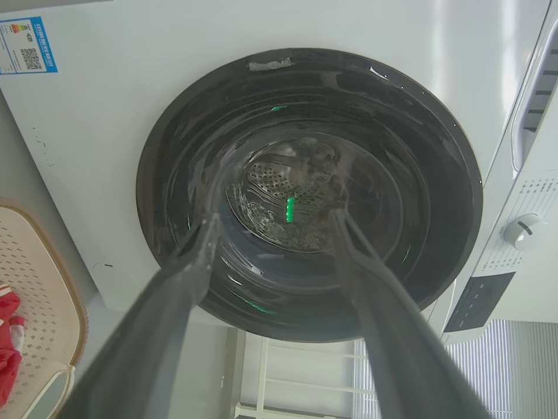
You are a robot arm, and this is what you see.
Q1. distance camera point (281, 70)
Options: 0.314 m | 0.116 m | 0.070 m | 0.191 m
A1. 0.314 m

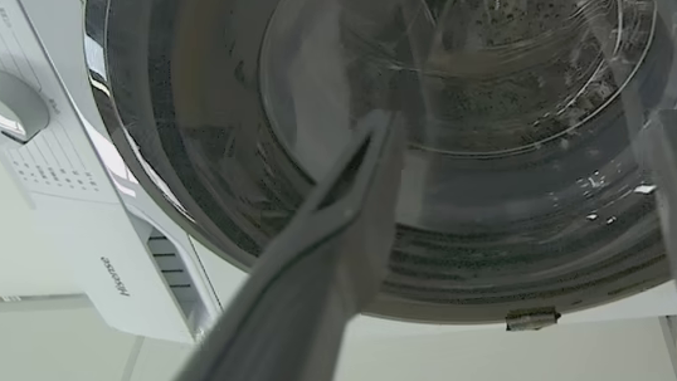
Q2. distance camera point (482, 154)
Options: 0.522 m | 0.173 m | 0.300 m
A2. 0.522 m

